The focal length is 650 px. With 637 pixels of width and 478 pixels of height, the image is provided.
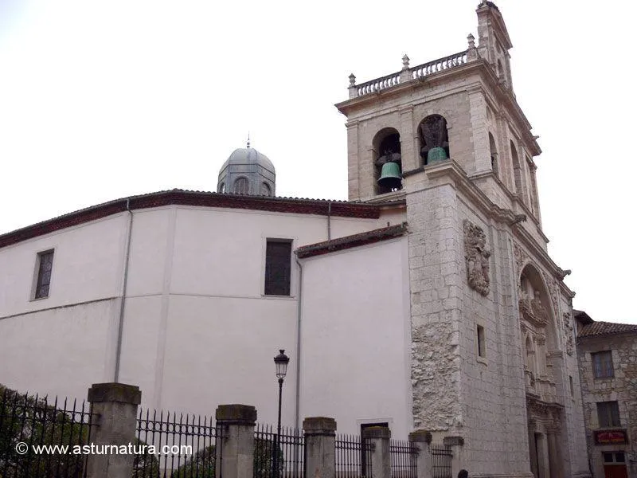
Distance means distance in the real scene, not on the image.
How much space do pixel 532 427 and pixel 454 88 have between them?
1205 cm

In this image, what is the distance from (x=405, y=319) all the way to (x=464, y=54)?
12434mm

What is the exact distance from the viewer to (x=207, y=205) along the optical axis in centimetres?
1920

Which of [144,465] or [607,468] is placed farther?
[607,468]

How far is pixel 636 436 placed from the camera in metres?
28.2

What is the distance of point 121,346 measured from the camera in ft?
59.2

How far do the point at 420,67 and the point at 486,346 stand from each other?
41.4ft

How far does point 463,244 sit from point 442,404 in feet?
13.9

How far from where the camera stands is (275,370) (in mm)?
17984

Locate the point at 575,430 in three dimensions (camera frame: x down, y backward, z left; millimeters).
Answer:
(6843, -23250, -9177)

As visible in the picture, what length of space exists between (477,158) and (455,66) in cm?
393

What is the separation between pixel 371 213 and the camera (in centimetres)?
2027

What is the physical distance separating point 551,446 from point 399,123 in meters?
12.7

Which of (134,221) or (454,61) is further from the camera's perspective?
(454,61)

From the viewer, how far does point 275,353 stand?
1814cm

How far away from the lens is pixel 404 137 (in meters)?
24.3

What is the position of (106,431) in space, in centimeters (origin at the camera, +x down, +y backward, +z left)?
(216, -729, 238)

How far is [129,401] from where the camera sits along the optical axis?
7539 millimetres

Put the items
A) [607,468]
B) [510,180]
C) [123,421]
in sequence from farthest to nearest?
[607,468] → [510,180] → [123,421]

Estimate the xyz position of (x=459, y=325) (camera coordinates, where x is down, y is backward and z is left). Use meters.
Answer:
(2.04, -15.40, -3.35)

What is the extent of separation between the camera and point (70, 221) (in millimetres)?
20734

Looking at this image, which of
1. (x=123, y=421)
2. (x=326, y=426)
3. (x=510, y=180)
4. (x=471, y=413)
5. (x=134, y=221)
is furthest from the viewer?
(x=510, y=180)

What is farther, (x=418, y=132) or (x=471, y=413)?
(x=418, y=132)
